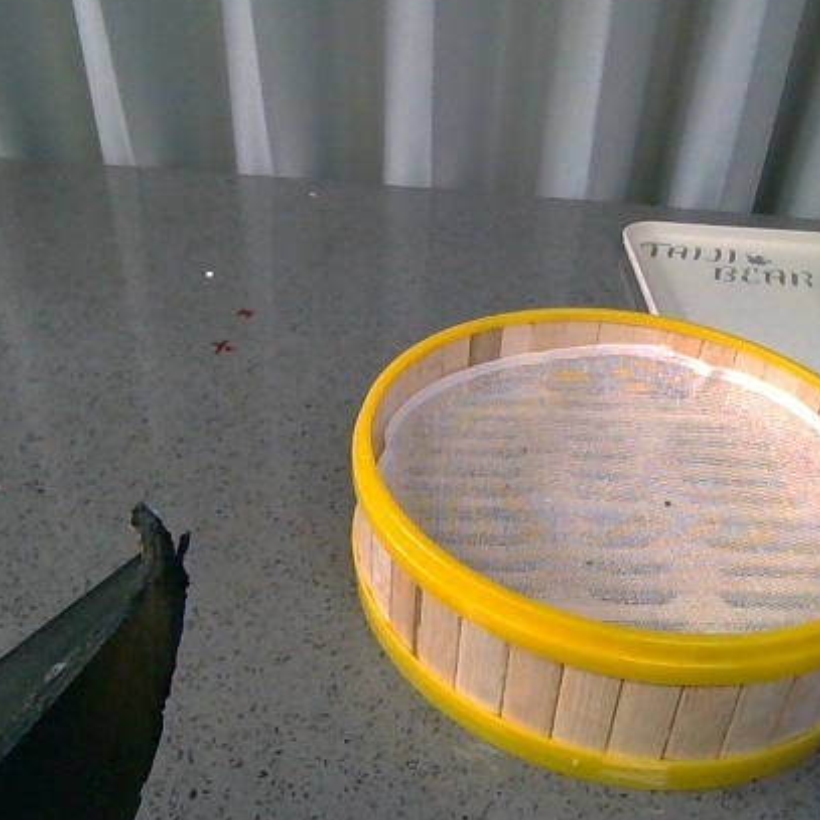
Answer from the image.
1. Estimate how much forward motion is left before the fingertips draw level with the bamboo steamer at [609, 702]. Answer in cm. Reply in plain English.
The bamboo steamer at [609, 702] lies ahead of the gripper tips, along the gripper axis, by 8.8 cm.
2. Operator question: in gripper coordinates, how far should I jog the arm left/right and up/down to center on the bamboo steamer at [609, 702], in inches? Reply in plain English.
Aligning the claw with the bamboo steamer at [609, 702] in the tool frame takes 1.7 in right and 5.2 in down.
